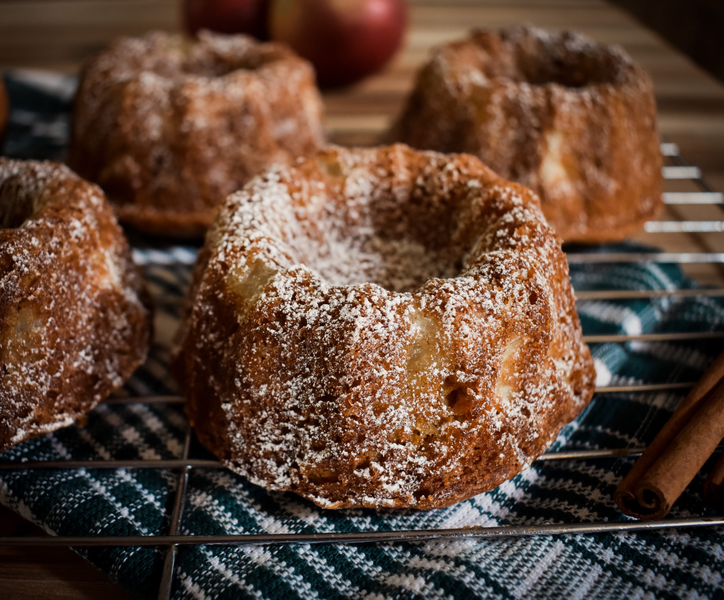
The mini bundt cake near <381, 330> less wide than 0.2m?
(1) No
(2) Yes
(2) Yes
